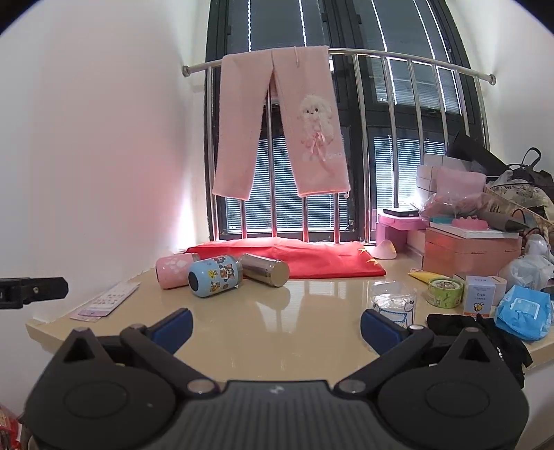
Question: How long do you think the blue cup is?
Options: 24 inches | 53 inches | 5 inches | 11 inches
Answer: 5 inches

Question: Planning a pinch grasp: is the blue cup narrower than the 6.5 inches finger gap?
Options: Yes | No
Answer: Yes

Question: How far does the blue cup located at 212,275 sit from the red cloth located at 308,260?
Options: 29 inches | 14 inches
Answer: 14 inches

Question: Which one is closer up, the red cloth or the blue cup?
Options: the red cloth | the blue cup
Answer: the blue cup

